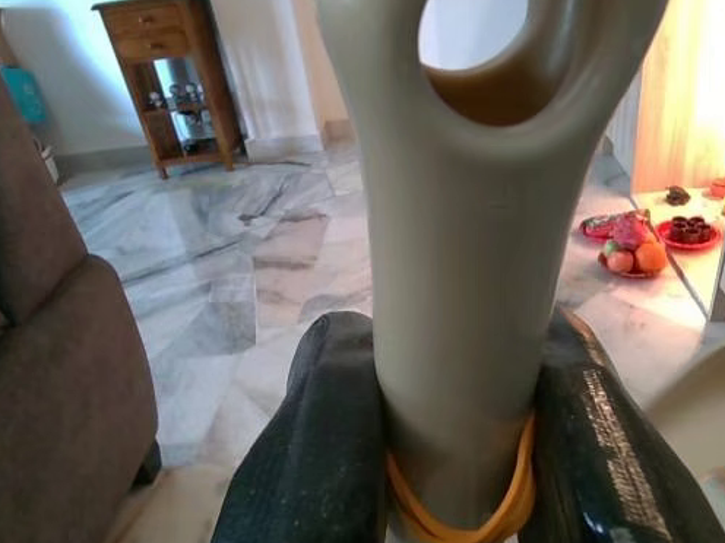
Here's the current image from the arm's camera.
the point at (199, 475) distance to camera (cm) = 109.9
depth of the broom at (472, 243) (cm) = 5.8
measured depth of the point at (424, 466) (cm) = 7.2
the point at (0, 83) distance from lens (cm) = 87.7
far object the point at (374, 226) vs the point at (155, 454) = point at (155, 454)
